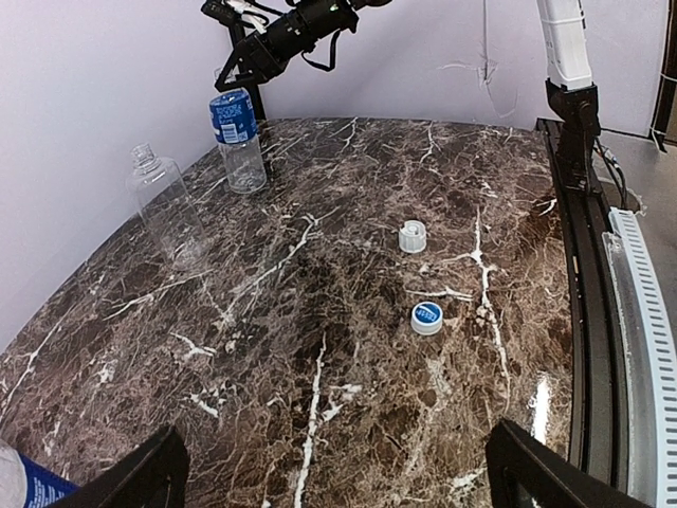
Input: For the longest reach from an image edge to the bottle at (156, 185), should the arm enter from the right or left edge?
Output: right
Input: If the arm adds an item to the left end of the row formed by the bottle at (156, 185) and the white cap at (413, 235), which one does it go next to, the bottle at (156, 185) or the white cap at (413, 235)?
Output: the bottle
